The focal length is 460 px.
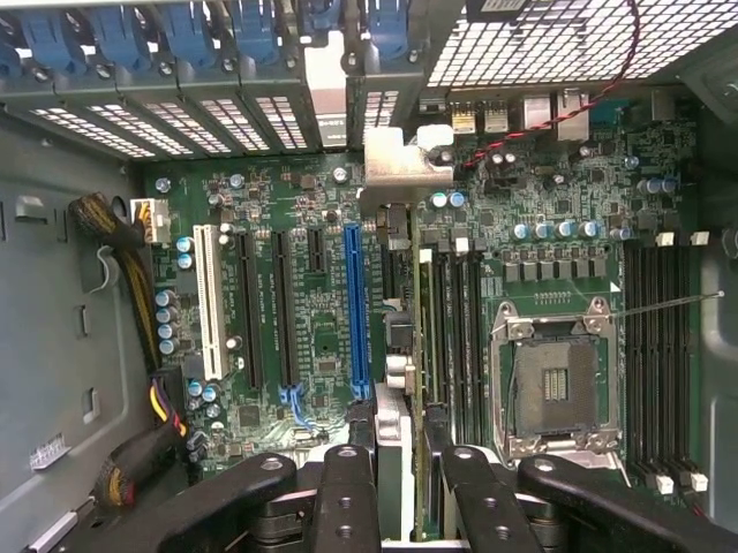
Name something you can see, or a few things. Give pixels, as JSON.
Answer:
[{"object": "gpu", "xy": [397, 335]}]

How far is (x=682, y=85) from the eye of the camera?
0.23 meters

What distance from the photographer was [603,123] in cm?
26.0

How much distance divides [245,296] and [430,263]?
106 mm

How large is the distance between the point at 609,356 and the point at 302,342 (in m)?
0.18

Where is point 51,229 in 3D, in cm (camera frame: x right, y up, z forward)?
(-13.0, 2.1, 18.4)

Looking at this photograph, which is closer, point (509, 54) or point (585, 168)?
point (509, 54)

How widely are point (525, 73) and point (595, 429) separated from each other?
0.20 meters

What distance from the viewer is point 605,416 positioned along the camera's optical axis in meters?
0.27

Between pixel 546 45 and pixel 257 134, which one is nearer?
pixel 546 45

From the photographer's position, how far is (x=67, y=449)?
0.18m

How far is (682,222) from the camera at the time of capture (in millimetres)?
266

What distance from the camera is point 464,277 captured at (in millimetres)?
262

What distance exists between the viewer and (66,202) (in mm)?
194

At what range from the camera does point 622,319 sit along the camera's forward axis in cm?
26.8

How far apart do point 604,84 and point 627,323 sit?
13.5cm

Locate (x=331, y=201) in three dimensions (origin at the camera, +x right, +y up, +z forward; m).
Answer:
(-0.021, 0.046, 0.259)
